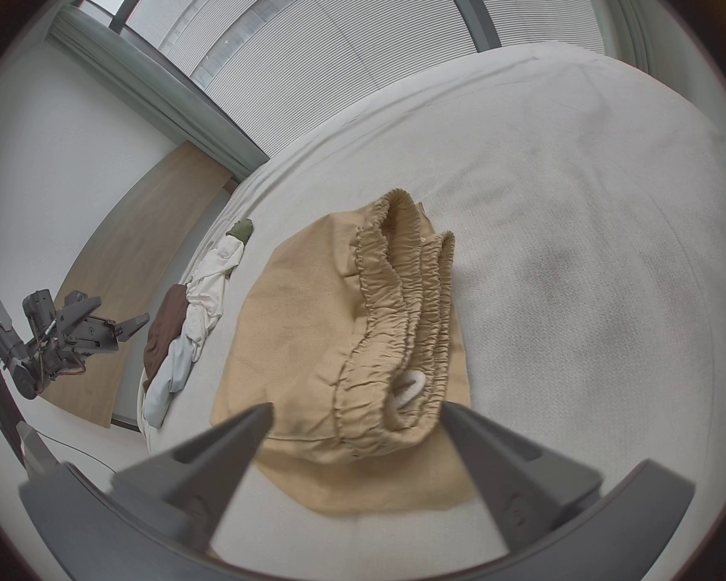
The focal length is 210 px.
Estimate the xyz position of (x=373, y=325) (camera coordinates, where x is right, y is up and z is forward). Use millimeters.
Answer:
(6, -20, 120)

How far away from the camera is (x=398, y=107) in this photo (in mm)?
418

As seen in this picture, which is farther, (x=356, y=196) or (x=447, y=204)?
(x=356, y=196)

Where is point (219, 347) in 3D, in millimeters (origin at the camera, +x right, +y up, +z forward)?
(-246, -96, 310)

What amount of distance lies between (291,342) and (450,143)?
1.011 ft

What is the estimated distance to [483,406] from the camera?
10.3 centimetres

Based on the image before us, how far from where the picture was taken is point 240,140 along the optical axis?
96.4 centimetres

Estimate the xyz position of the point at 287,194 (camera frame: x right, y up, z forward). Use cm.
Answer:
(-17.9, 22.9, 46.2)

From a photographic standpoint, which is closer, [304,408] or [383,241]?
[304,408]

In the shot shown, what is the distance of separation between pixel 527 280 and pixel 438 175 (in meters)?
0.16

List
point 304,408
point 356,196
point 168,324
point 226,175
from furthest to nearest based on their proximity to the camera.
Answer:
point 226,175
point 168,324
point 356,196
point 304,408

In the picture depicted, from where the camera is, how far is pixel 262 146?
108.1 centimetres

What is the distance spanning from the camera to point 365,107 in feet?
1.95

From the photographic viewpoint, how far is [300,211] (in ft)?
1.21

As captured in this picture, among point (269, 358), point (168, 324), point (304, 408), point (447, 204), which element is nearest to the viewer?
point (304, 408)

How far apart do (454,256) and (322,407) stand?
144mm

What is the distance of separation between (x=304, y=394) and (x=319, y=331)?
0.07 m

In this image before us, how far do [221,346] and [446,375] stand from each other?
1.143ft

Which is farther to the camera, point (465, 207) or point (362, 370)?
point (465, 207)

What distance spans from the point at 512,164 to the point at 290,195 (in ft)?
1.41

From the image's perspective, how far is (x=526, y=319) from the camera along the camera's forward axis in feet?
0.36

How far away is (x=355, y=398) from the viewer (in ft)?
0.28

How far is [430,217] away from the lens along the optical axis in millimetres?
194
